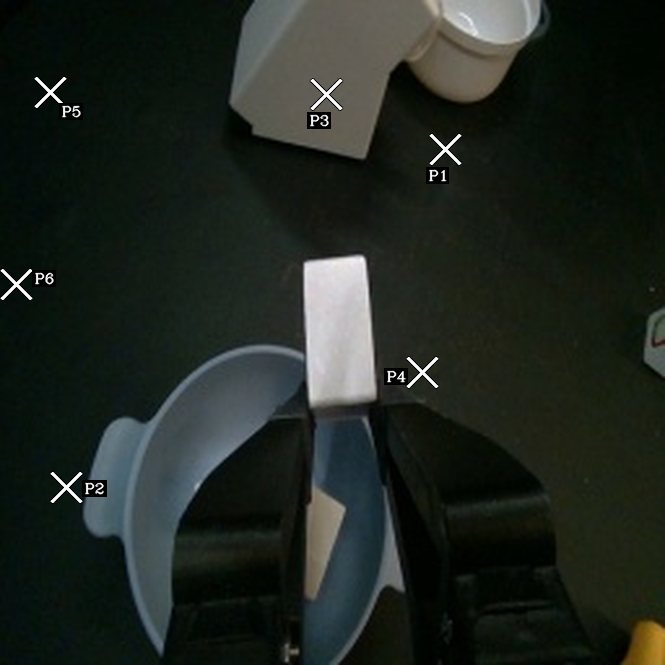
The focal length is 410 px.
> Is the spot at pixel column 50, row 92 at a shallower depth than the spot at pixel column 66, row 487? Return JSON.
{"result": false}
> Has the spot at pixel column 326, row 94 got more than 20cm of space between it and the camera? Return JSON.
{"result": true}
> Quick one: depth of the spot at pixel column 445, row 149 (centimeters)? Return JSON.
{"result_cm": 34.5}
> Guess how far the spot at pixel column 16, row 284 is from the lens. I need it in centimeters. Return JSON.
{"result_cm": 25.1}
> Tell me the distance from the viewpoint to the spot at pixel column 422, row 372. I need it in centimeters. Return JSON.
{"result_cm": 28.2}
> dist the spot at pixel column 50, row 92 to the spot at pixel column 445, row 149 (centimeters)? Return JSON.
{"result_cm": 30.5}
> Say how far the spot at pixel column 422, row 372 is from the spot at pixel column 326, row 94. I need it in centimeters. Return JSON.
{"result_cm": 16.0}
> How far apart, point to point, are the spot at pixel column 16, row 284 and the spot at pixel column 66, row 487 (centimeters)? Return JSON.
{"result_cm": 10.3}
